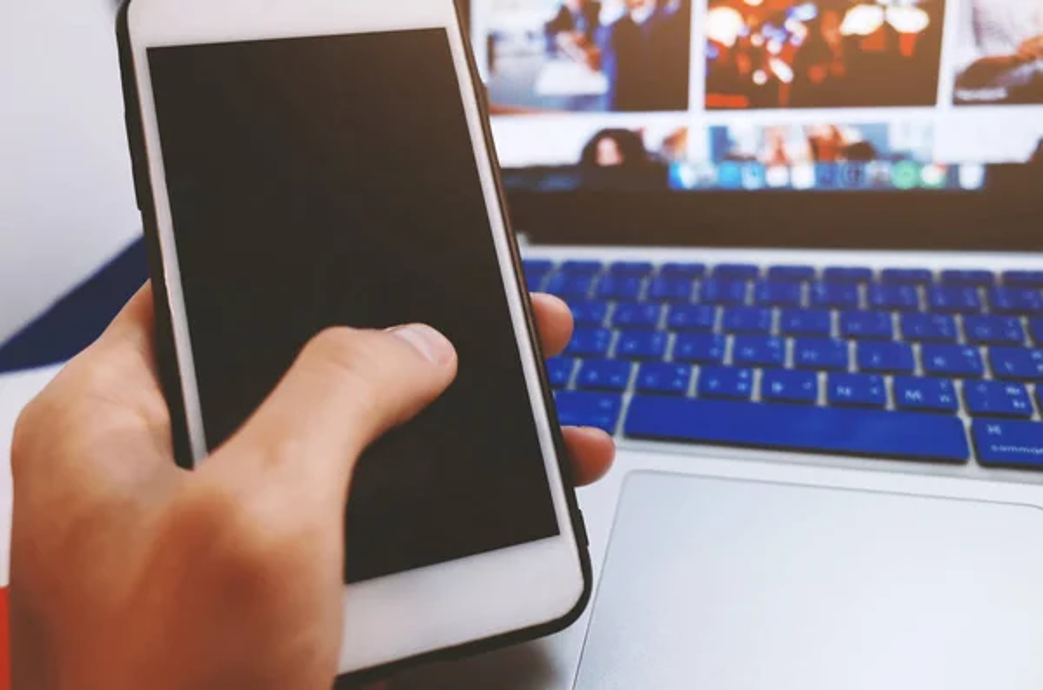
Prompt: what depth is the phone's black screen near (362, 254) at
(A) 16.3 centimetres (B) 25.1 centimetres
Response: B

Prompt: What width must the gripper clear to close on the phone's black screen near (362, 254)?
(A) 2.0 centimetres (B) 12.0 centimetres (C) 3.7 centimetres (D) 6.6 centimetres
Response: D

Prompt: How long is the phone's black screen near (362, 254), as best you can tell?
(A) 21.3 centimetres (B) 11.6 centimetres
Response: B

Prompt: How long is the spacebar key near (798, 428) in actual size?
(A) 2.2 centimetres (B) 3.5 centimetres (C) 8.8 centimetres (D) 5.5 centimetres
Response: C

